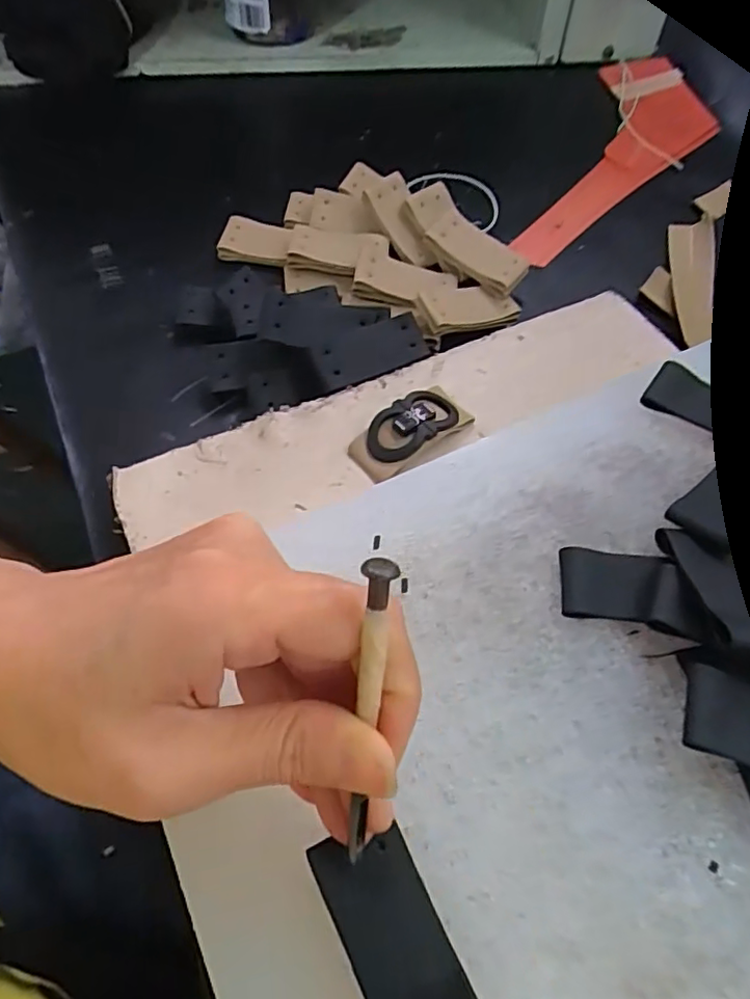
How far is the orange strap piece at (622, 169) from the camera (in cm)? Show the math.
Endpoints: (509, 248), (701, 101)
Real size ≈ 18.6 cm
Size in pixels = √((701 - 509)² + (248 - 101)²) = 242 px
Focal length ≈ 620 px
Depth = focal length × real size / size in pixels = 620 × 18.6 / 242 = 47.7 cm
